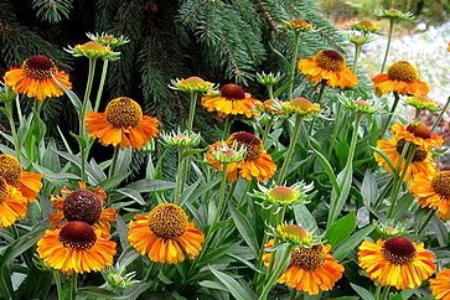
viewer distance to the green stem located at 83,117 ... 96.7 centimeters.
